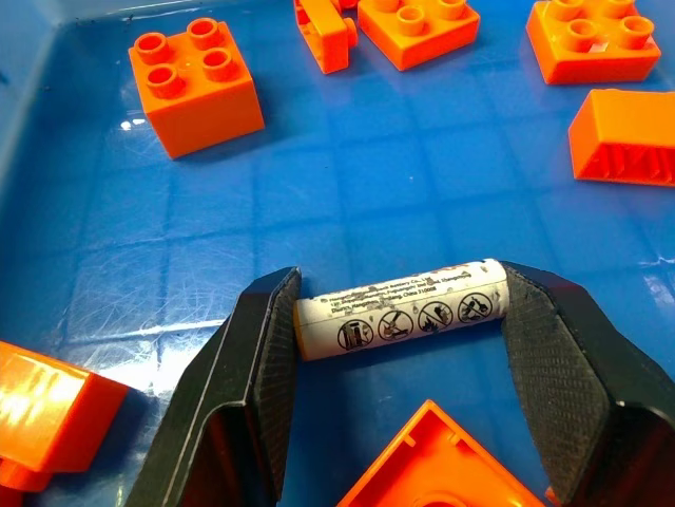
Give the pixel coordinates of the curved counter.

No curved counter in view, so I can't say.

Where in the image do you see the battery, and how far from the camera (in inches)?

x=399, y=312, 4in

